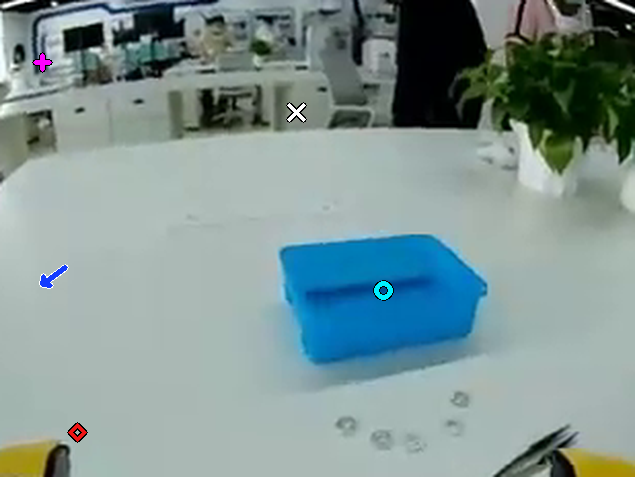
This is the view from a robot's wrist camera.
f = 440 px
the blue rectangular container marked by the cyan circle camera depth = 0.456 meters.
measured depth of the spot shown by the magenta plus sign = 4.357 meters.
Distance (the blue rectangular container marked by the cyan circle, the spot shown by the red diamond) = 0.327 meters.
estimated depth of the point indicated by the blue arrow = 0.449 meters.
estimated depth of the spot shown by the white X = 2.712 meters.
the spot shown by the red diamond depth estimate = 0.268 meters.
